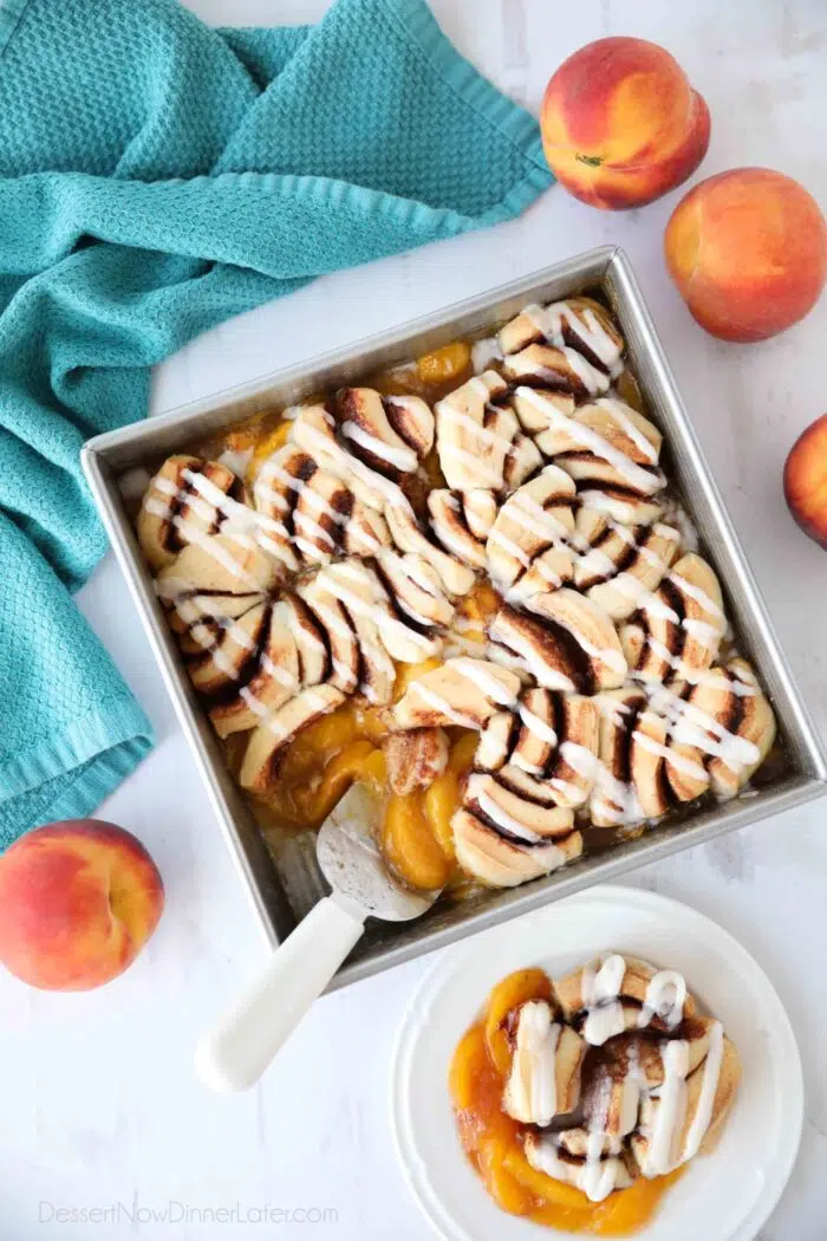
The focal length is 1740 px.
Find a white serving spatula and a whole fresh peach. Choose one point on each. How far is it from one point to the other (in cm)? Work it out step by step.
White serving spatula: pixel (311, 946), depth ≈ 69.7 cm
Whole fresh peach: pixel (623, 123), depth ≈ 75.6 cm
Offset in the image plane ≈ 37.1 cm
Depth offset = 75.6 − 69.7 = 5.9 cm
Total distance = √(offset in the image plane² + depth offset²) = √(37.1² + 5.9²) = 37.6 cm
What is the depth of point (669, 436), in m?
0.756
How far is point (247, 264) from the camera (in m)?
0.792
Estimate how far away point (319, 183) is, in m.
0.795
